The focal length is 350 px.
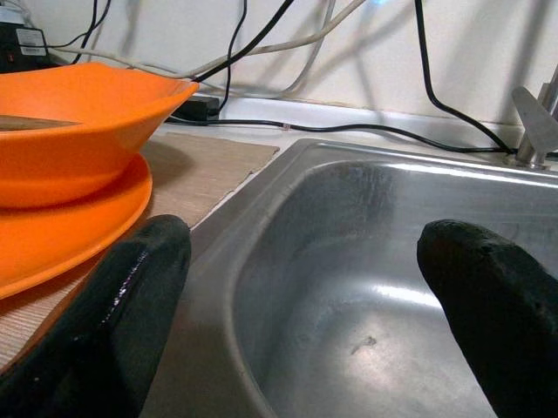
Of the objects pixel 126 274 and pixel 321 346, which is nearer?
pixel 126 274

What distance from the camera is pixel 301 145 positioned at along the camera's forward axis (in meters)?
0.405

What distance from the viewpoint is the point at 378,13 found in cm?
43.0

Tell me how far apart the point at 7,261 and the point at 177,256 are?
0.378 ft

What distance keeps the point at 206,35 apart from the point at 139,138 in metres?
0.367

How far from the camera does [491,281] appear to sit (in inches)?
2.81

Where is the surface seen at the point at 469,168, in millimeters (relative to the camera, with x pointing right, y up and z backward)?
(208, 39, -378)

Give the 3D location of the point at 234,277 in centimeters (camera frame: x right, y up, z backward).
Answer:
(-2.1, -3.4, -16.3)

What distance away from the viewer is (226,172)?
30.2 cm

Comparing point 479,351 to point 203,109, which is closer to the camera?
point 479,351

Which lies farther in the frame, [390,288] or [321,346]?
[390,288]

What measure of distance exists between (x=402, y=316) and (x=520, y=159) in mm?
223

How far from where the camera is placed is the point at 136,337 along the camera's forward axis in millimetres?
67

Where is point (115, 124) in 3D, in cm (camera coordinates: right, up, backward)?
(-7.5, 3.7, -15.9)

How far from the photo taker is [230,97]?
507 millimetres

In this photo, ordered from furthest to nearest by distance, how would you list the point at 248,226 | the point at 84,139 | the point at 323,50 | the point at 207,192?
the point at 323,50
the point at 207,192
the point at 248,226
the point at 84,139

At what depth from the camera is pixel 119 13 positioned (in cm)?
51.5

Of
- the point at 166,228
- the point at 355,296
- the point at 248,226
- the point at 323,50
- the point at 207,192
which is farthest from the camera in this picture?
the point at 323,50

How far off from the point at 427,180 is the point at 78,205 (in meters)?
0.335

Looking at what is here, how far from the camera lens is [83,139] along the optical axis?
0.508ft

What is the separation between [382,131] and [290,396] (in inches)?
13.29

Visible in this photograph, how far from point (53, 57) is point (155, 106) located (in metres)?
0.514

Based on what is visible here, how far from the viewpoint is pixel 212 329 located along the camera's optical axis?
0.126 metres
